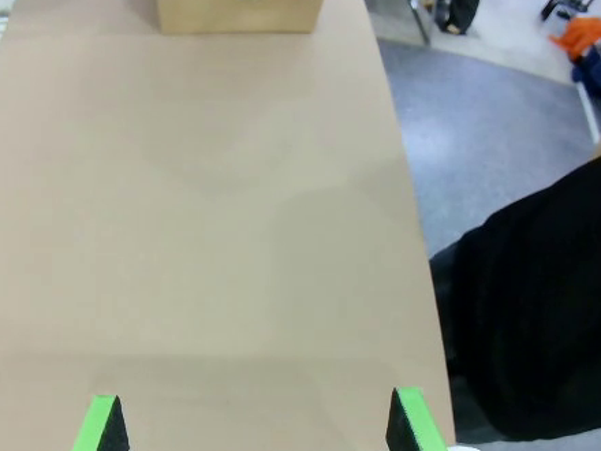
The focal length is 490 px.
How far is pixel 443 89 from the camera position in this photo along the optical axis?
218.1cm

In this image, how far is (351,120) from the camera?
694 millimetres

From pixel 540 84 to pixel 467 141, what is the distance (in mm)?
840

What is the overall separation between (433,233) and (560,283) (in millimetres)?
1238

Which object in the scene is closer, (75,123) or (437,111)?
(75,123)

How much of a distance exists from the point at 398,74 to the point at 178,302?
6.135ft

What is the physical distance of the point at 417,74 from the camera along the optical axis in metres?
2.172

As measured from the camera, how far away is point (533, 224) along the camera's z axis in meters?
0.639

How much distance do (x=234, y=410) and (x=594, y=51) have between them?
9.889 ft

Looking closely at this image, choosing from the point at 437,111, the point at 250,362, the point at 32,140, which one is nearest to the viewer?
the point at 250,362

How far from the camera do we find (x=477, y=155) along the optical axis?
2050 millimetres

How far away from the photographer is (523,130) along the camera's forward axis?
223.8cm

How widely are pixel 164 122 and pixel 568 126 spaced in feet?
7.987

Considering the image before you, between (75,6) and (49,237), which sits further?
(75,6)

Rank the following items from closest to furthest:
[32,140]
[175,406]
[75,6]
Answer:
1. [175,406]
2. [32,140]
3. [75,6]

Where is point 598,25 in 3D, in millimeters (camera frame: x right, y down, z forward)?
(1881, -1266, 2553)

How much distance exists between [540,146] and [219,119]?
2050 millimetres

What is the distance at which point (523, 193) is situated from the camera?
2.046m

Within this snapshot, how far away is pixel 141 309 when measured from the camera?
19.78 inches

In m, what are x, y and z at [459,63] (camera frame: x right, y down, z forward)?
(0.798, -0.806, 2.316)

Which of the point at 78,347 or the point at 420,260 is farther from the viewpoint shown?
the point at 420,260

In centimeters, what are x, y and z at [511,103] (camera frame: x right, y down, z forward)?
(106.1, -61.8, 230.4)

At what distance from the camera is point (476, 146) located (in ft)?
6.801
